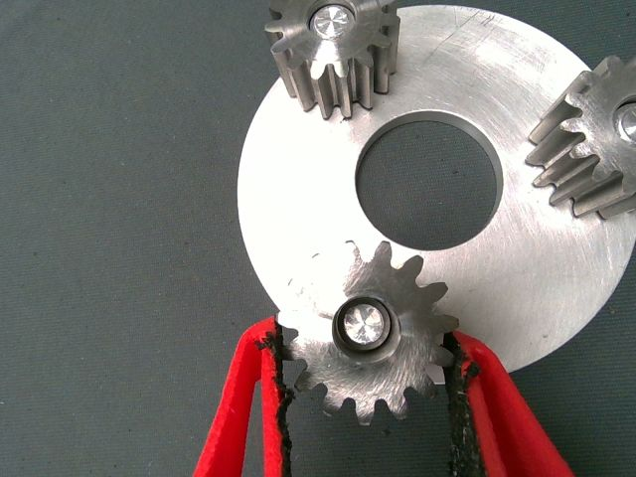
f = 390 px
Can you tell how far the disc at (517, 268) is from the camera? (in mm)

It's 124 millimeters away.

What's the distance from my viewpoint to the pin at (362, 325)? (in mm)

That's 84 millimeters.

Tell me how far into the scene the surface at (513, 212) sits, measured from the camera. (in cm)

Maybe 12.6 centimeters.

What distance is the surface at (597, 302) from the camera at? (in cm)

12.0 centimeters, roughly.

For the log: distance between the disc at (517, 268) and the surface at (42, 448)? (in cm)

Approximately 17.7 centimeters.

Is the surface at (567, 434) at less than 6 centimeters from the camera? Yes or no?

No.

